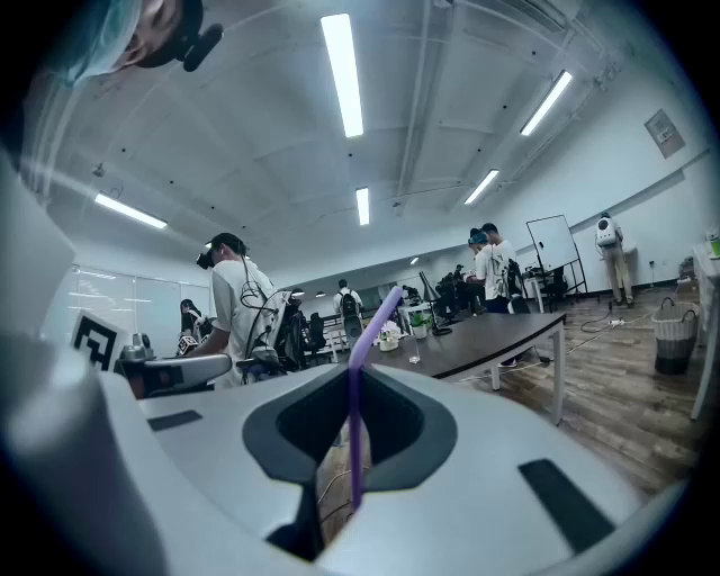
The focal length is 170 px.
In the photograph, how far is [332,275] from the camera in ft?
15.035

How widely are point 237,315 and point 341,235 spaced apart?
431.1 cm

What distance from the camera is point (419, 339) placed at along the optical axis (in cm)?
123.4

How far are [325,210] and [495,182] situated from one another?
426.0 centimetres

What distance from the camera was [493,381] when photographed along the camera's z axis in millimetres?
1260

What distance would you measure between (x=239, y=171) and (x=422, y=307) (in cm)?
481.1

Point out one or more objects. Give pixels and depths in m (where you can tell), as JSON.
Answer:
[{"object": "table", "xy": [495, 339], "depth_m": 0.713}, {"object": "straw", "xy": [356, 388]}]

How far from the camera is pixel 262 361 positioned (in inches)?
21.75

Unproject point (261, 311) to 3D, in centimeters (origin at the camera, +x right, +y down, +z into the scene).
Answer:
(-41.7, 11.4, 65.5)

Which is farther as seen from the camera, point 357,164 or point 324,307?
point 324,307

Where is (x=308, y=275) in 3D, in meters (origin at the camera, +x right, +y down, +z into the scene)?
(-1.434, -0.253, 4.619)

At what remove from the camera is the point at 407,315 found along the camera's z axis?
4.126m

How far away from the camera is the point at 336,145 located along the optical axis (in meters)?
2.310

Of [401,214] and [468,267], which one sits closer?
[401,214]

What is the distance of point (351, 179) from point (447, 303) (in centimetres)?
342.4

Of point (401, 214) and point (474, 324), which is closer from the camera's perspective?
point (474, 324)

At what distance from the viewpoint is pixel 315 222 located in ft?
14.179

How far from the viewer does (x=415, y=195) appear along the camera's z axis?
3.780 meters
